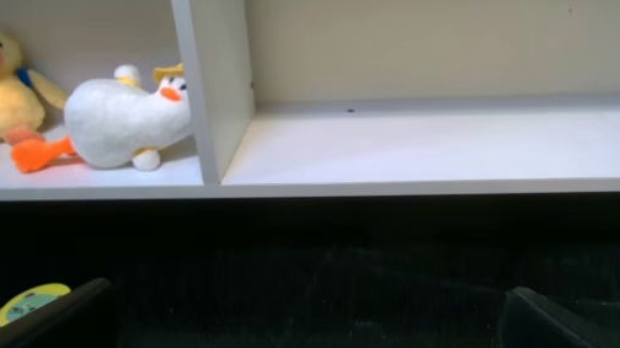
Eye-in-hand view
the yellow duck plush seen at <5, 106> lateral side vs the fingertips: left
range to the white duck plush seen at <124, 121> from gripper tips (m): 0.280
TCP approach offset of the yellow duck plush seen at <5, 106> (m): 0.282
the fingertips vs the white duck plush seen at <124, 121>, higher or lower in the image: lower
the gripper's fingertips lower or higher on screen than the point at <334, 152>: lower
